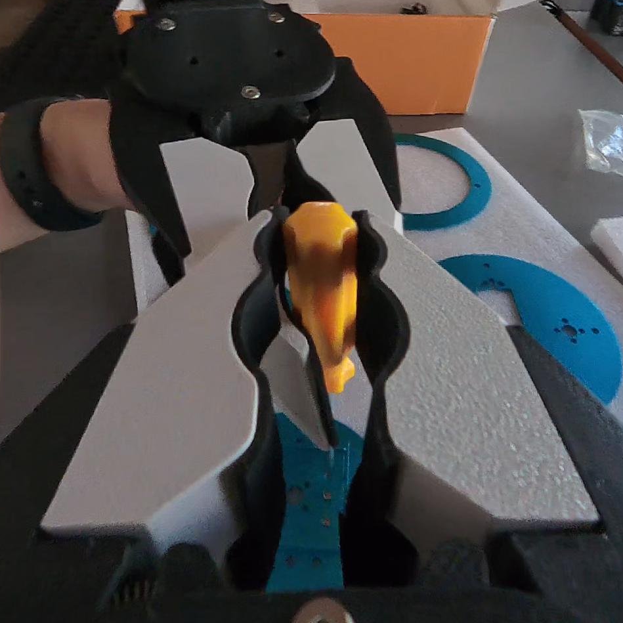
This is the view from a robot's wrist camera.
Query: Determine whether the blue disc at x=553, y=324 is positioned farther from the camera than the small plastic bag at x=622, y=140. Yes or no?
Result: No
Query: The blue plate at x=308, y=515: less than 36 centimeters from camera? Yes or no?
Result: Yes
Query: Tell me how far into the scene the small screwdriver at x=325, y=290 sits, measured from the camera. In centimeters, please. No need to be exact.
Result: 13 centimeters
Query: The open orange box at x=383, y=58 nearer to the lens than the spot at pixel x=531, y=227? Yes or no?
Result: No
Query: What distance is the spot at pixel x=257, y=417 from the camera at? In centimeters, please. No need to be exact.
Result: 8 centimeters
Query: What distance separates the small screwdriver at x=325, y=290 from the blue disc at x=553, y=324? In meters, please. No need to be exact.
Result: 0.21 meters
